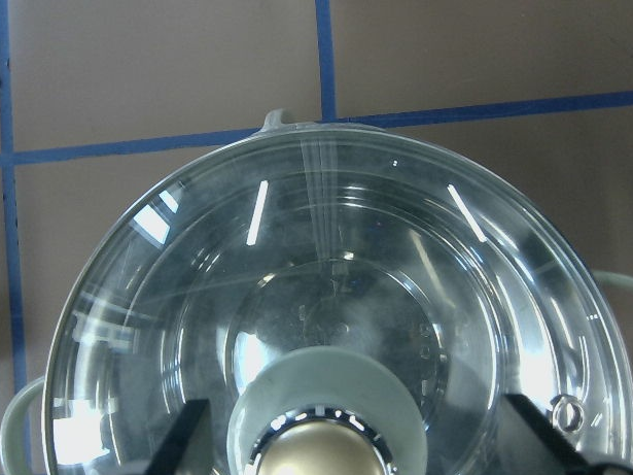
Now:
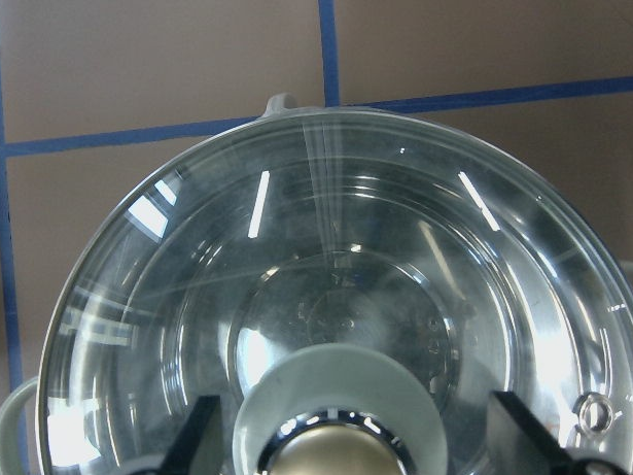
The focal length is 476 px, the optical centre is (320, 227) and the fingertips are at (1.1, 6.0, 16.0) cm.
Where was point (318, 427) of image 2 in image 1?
[306, 423]
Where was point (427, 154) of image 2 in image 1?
[415, 168]
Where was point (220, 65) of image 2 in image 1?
[222, 79]
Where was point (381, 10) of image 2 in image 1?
[376, 28]
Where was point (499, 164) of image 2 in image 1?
[482, 180]
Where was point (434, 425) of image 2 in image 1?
[416, 424]
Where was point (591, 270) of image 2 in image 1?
[568, 281]
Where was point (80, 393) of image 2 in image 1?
[84, 392]
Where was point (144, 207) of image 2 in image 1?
[149, 216]
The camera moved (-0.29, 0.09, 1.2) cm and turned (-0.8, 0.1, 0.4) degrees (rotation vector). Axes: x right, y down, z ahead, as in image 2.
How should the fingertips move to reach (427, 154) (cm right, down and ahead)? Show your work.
Match in image 1: (415, 168)
Lens distortion: small
Corrected for the turn = (415, 168) rotated by (0.8, -0.1, -0.4) degrees = (414, 161)
Disparity in x = 414 - 427 = -13 px
Pixels from centre = 414 - 320 = 94 px
Depth = (focal length * move right - pixels from centre * move ahead) / disparity = (476 * (-0.29) - 94 * 1.2) / (-13) = (-138.04 - 112.8) / (-13) = -250.84 / (-13) = 19.3 cm
Right of the camera = (x - centre x) * depth / focal length = (427 - 320) * 19.3 / 476 = 4.3 cm
Down from the camera = (y - centre y) * depth / focal length = (154 - 227) * 19.3 / 476 = -3.0 cm
From the fingertips = (right, down, depth) - fingertips = (4.3, -3.0, 19.3) - (1.1, 6.0, 16.0) = (3.2, -9.0, 3.3) cm
Is that point where the fingertips would close? no
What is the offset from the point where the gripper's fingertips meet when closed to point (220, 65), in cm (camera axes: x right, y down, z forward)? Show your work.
Match in image 1: (222, 79)
Lens distortion: small
Corrected for the turn = (222, 79) rotated by (0.8, -0.1, -0.4) degrees = (220, 72)
Disparity in y = 72 - 65 = 7 px, too small to triangulate
Estimated depth ~ 32.6 cm
Right of the camera = (x - centre x) * depth / focal length = (220 - 320) * 32.6 / 476 = -6.8 cm
Down from the camera = (y - centre y) * depth / focal length = (65 - 227) * 32.6 / 476 = -11.1 cm
From the fingertips = (right, down, depth) - fingertips = (-6.8, -11.1, 32.6) - (1.1, 6.0, 16.0) = (-7.9, -17.1, 16.6) cm
Is that point where the fingertips would close? no
